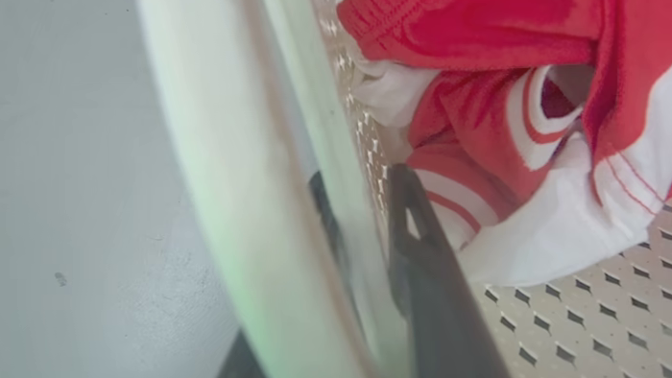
| depth of point (45,118) (millimeters) | 446 |
| point (104,162) camera depth (millimeters) | 440 |
| point (85,205) range from camera (millimeters) | 448 |
